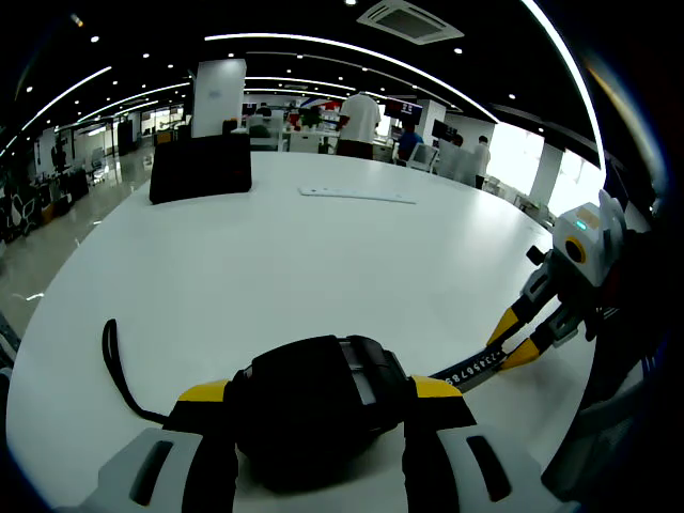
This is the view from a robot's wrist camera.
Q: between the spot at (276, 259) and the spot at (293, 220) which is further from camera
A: The spot at (293, 220).
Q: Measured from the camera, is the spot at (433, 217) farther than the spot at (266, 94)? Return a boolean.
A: False
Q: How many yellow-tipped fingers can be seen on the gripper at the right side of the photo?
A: Two fingers
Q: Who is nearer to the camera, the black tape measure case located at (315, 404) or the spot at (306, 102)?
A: The black tape measure case located at (315, 404).
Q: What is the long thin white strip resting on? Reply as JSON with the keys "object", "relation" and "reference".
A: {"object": "long thin white strip", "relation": "on", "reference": "white table"}
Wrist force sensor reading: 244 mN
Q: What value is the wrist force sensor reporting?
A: The wrist force sensor reports 244 mN.
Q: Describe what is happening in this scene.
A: A gripper in the foreground holds a black tape measure over a white table, while another gripper on the right holds the end of its numbered blade. A black box-like object and a long white strip lie farther back on the table. Behind it is a large office with a dark ceiling, bright strip lights and several people.
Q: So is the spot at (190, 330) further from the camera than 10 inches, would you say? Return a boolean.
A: False
